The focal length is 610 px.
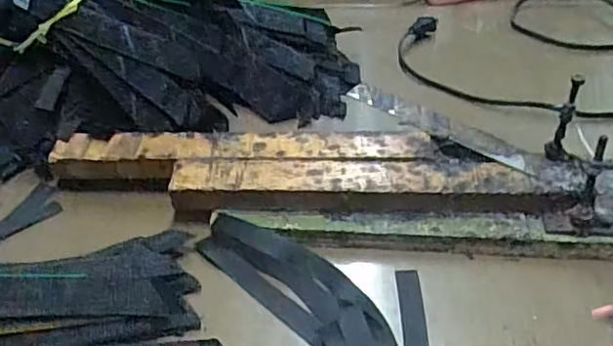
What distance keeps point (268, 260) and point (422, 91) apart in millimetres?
283

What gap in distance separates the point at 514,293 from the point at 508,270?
0.021 m

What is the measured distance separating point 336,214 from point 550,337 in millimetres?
175

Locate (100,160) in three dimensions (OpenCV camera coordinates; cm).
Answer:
(-17.8, -1.1, 52.7)

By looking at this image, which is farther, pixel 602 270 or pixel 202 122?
pixel 202 122

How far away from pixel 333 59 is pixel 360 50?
0.074m

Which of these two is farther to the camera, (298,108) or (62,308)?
(298,108)

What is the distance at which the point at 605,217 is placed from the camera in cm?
47.1

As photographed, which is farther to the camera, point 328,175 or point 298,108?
point 298,108

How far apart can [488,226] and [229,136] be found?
8.95 inches

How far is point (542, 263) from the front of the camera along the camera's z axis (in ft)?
1.510

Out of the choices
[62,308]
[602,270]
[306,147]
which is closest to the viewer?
[62,308]

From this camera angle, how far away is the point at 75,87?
1.907ft

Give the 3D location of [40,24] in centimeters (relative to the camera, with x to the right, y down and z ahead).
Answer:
(-24.5, -13.6, 56.5)

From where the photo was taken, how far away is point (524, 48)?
0.733 meters

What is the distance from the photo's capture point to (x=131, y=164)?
52.6 cm

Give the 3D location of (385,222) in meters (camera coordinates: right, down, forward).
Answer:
(0.061, 0.038, 0.477)

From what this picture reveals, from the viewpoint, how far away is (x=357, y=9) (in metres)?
0.814

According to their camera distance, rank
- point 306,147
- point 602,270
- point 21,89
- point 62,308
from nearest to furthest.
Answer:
point 62,308 → point 602,270 → point 306,147 → point 21,89

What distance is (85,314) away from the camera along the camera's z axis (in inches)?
16.03

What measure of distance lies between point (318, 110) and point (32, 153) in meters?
0.278

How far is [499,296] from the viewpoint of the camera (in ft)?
1.428

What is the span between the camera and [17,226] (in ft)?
1.705
